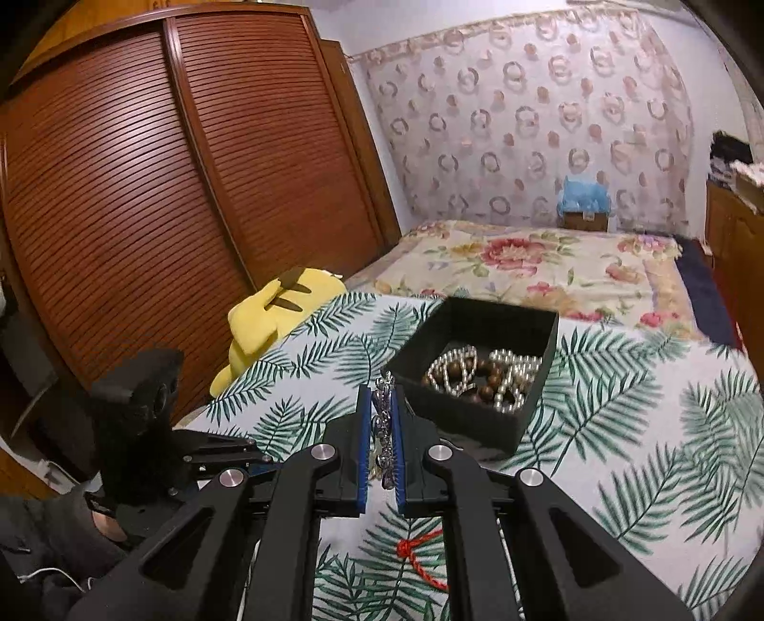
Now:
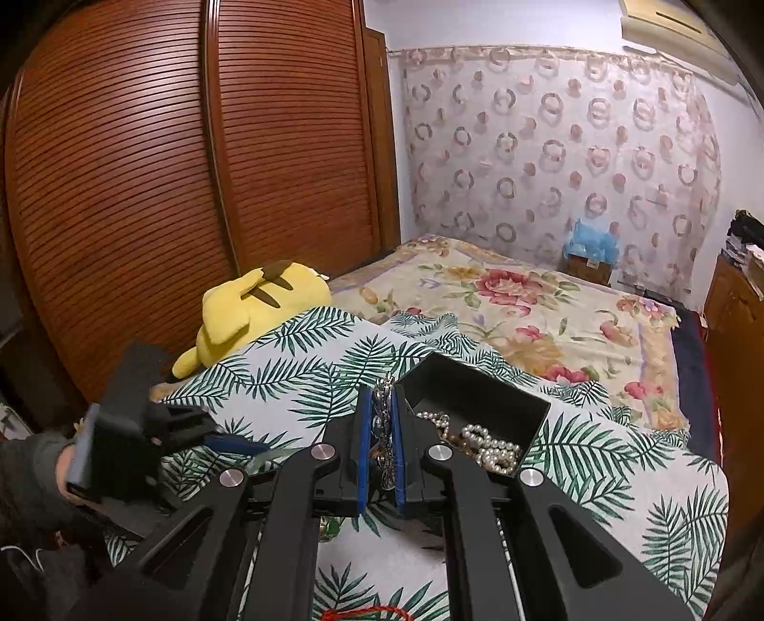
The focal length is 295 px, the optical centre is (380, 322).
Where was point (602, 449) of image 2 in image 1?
[620, 350]
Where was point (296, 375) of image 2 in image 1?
[333, 351]
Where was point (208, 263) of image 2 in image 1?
[226, 286]
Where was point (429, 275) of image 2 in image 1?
[435, 258]
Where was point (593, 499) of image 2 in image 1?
[623, 393]
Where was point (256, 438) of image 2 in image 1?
[307, 409]
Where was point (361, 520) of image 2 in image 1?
hidden
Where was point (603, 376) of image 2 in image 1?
[617, 313]
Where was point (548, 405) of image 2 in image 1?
[556, 312]
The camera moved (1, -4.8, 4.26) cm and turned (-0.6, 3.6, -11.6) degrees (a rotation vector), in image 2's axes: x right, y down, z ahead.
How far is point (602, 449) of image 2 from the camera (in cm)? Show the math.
Same point in image 1: (620, 350)
Lens distortion: too large to triangulate
Estimated depth: about 20.9 cm
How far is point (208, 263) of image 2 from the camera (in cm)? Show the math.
Same point in image 1: (226, 286)
Lens distortion: too large to triangulate
Estimated depth: about 81.7 cm
